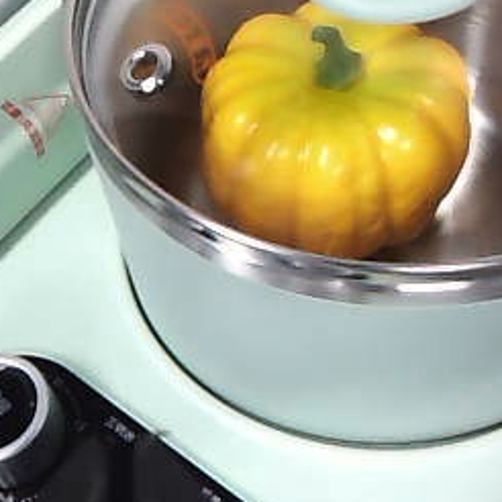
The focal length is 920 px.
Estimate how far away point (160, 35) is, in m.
0.261
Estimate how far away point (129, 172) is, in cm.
21.0
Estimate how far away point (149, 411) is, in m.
0.271
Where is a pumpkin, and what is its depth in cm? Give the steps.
Location: (335, 129)
Opposite edges: (203, 103), (462, 161)
Apparent span = √((462 − 203)² + (161 − 103)²) = 265 px
Real span ≈ 7.5 cm
Depth = focal length × real span ÷ apparent span = 920 × 7.5 ÷ 265 = 26.0 cm
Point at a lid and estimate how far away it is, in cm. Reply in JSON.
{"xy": [407, 7], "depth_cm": 20.0}
